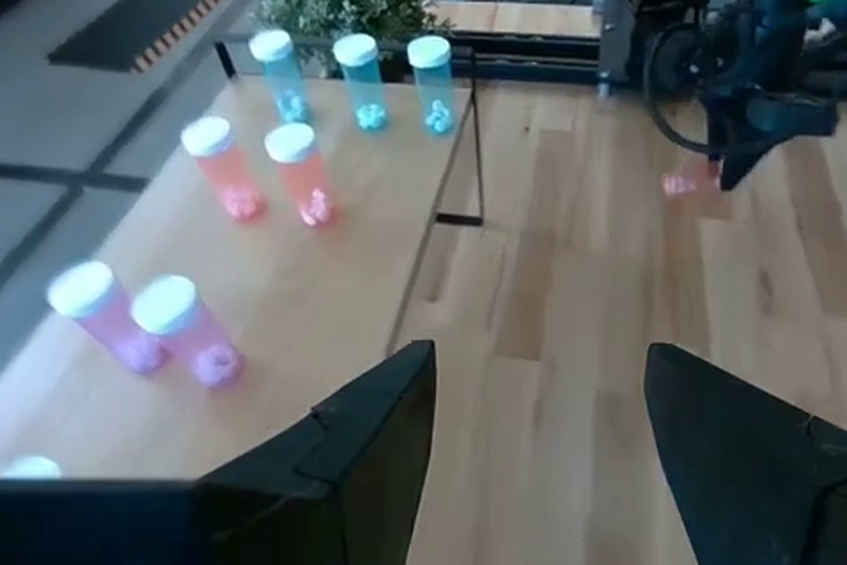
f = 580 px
- If a wipe transition reveals the image starting from the left edge, is the gripper revealed before or after the white cap at (167, 301)?
- after
- After mirroring the image top-to-bottom, on which side of the gripper, left or right, would the pink medicine bottle at (206, 135) sit?
- left
- On a round trip from its current spot to the pink medicine bottle at (206, 135) and back, does the gripper's outbound leg head left in the camera view?
- yes
- From the wrist camera's view, which side of the white cap at (167, 301) faces toward the gripper: right or left?
- right
